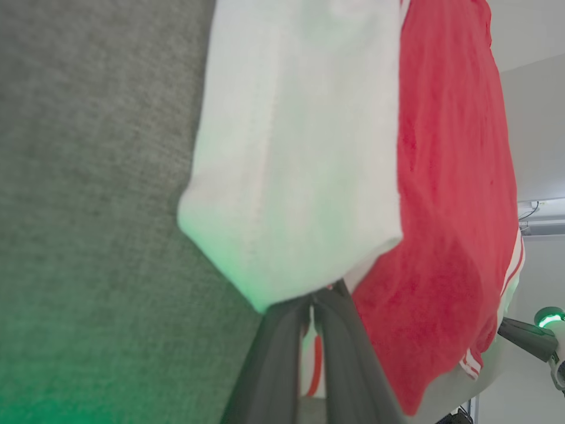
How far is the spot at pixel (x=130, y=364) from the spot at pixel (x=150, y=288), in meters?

Around 0.02 meters.

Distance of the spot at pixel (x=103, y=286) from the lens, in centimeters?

About 7 centimeters.

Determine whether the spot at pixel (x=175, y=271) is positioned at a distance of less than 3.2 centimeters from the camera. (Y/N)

N

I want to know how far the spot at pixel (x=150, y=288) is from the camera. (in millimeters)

Maybe 74 millimeters.

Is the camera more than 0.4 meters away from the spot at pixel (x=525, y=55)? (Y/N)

Y

